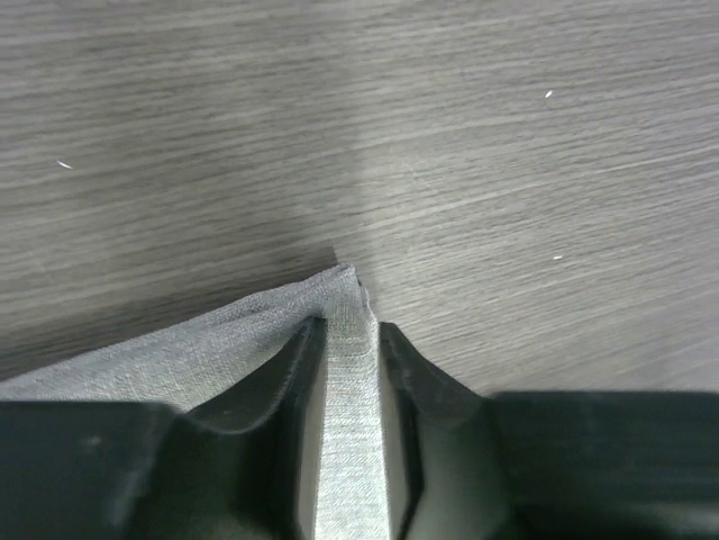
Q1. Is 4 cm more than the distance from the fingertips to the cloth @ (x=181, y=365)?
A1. No.

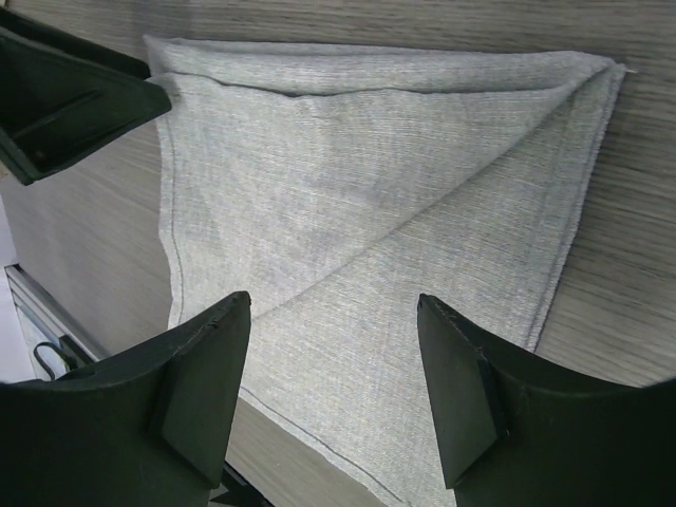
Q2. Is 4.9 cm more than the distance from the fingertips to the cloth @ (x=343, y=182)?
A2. No.

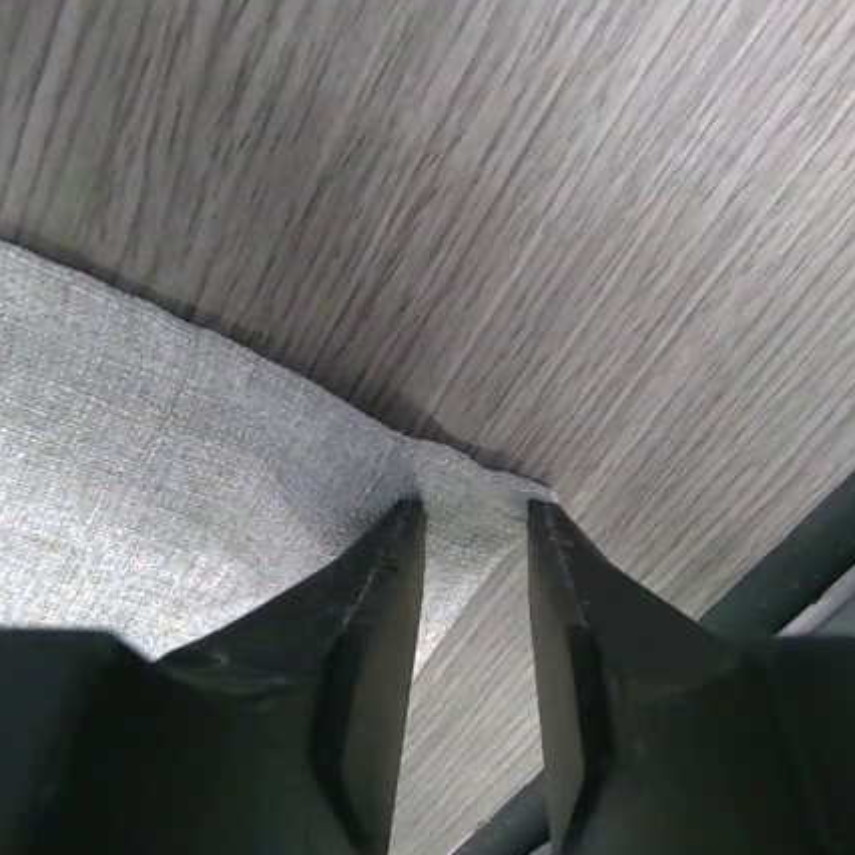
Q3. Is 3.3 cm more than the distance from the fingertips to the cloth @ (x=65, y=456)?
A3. No.

